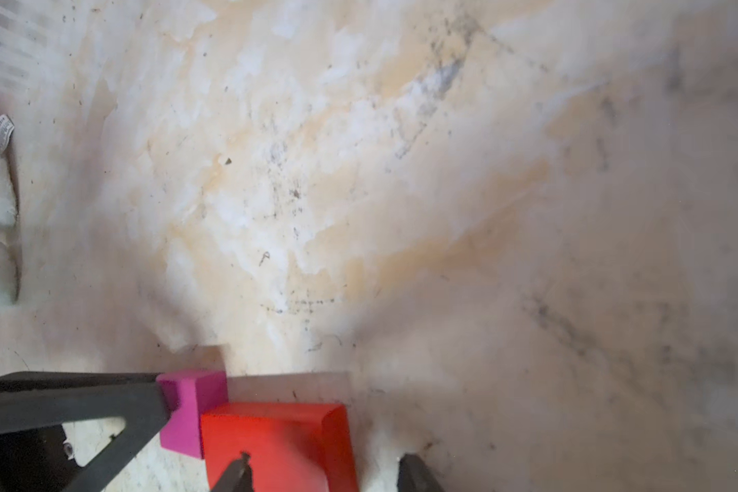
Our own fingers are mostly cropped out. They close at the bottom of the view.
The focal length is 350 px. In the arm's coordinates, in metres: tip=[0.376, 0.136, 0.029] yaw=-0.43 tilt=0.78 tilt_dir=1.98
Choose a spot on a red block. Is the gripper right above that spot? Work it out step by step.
Red block: at (294, 438)
Spot straight below the gripper: (340, 473)
Error right in the image: about -0.014 m
Error up in the image: about 0.008 m
Image right, in the arm's axes = (cos(yaw), sin(yaw)) = (cos(-0.43), sin(-0.43)) = (0.909, -0.417)
Image up, in the arm's axes = (-sin(yaw), cos(yaw)) = (0.417, 0.909)
Move = error right * image right + error up * image up = -0.014 * (0.909, -0.417) + 0.008 * (0.417, 0.909) = (-0.009, 0.013) m
New position = tip + move = (0.376, 0.136) + (-0.009, 0.013) = (0.367, 0.149) m
Length of the move = sqrt((-0.009)^2 + 0.013^2) = 0.016 m
Lined up (within 0.02 m)? 0.016 < 0.02, so yes
